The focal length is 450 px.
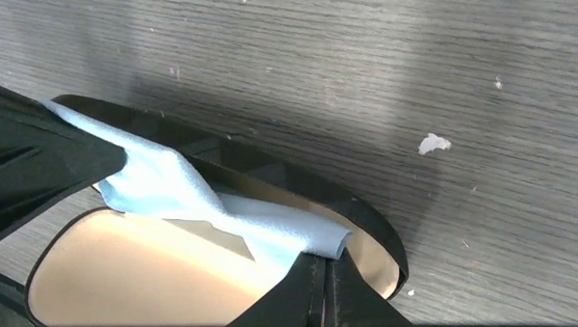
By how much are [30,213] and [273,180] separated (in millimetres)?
96

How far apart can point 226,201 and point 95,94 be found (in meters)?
0.101

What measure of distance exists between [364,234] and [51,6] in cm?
16.9

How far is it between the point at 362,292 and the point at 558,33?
0.084 m

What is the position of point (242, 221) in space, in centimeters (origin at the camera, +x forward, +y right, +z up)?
(15.1, -1.5, -2.0)

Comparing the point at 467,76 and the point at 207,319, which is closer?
the point at 467,76

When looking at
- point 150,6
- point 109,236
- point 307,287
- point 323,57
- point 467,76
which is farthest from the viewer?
point 109,236

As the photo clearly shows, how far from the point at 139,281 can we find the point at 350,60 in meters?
0.131

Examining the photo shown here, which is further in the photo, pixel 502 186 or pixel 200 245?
pixel 200 245

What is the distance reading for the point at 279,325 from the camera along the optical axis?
7.9 cm

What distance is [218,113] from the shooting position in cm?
18.4

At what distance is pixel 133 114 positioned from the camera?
188mm

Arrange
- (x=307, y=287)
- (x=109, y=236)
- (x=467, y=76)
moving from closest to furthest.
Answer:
(x=307, y=287)
(x=467, y=76)
(x=109, y=236)

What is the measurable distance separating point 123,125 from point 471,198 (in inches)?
5.26

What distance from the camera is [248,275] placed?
0.616 ft

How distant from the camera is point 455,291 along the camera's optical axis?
158 millimetres

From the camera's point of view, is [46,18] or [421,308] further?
[46,18]

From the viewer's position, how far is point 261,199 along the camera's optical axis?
6.08 inches

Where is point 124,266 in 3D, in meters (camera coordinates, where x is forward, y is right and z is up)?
(0.205, -0.073, -0.046)

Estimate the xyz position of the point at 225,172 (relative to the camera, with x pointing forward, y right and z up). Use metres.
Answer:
(0.159, -0.022, -0.004)

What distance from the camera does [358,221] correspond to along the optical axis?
0.469ft

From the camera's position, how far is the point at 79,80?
220mm

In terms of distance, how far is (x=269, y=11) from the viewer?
6.08 inches
